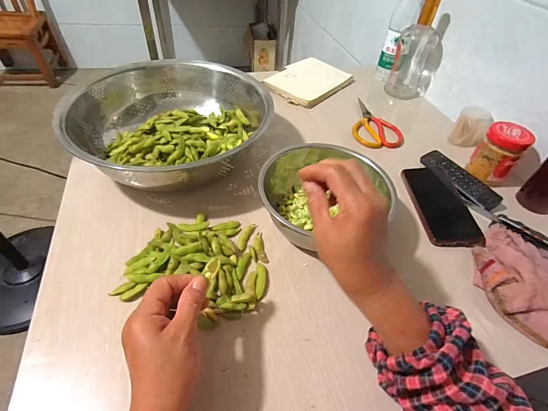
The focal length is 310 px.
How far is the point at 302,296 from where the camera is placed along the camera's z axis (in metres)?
0.400

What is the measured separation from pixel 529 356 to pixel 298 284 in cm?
28.4

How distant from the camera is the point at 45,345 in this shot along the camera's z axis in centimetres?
33.4

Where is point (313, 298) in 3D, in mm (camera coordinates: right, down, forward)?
(50, 118, 398)

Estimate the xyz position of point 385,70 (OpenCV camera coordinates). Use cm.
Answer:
(29.4, -35.6, 82.9)

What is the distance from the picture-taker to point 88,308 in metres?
0.369

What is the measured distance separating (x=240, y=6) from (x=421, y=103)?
1722 mm

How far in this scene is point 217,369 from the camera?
0.332m

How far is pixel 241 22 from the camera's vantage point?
2131 mm

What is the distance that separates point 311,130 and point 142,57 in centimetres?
186.8

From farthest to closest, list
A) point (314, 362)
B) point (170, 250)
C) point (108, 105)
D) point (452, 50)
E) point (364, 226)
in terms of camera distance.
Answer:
point (452, 50) > point (108, 105) > point (170, 250) > point (314, 362) > point (364, 226)

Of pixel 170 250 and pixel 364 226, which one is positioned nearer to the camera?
pixel 364 226

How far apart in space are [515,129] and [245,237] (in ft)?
1.598

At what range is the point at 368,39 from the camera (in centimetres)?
100.6

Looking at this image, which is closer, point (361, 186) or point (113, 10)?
point (361, 186)

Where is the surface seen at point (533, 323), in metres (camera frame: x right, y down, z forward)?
(0.316, 0.143, 0.384)

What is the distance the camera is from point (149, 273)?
1.281 feet

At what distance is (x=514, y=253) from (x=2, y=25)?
8.684 ft

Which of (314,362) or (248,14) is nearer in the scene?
(314,362)

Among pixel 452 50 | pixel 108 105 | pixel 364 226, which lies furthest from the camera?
pixel 452 50

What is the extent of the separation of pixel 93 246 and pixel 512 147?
67.0 centimetres

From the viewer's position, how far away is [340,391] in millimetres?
326

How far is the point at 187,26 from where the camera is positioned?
210.2cm
